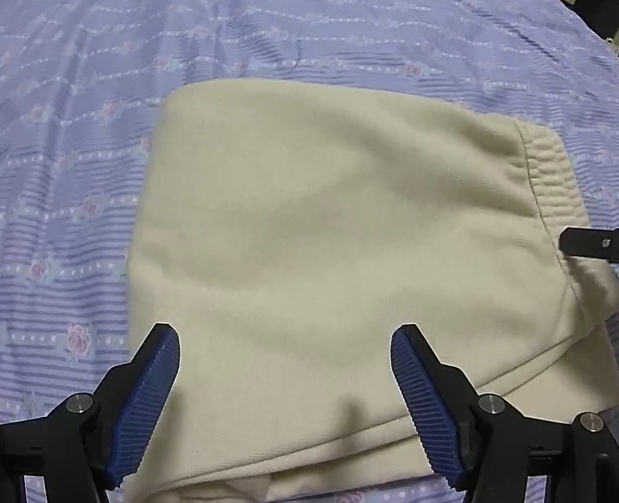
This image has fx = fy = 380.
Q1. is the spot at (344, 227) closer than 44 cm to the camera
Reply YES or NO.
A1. YES

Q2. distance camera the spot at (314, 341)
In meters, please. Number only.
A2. 0.184

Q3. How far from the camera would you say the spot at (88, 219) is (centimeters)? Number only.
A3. 24.2

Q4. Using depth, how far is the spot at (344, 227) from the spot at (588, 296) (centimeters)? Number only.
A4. 17.8

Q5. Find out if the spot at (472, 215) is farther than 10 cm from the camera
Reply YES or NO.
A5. YES

